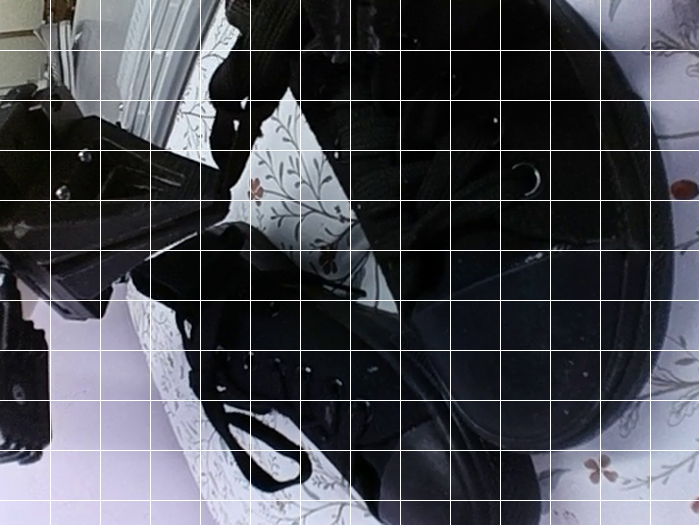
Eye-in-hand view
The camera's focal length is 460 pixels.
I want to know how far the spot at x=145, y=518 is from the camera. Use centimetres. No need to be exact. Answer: 55 centimetres
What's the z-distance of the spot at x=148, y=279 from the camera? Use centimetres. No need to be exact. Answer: 25 centimetres
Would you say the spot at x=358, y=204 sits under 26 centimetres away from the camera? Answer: yes
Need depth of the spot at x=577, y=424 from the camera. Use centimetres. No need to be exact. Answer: 9 centimetres
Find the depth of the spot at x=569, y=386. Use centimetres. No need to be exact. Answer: 9 centimetres
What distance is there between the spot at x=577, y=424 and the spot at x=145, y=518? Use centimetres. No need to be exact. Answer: 66 centimetres
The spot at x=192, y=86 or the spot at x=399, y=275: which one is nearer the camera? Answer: the spot at x=399, y=275
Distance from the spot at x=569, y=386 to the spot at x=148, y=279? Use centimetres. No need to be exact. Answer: 23 centimetres
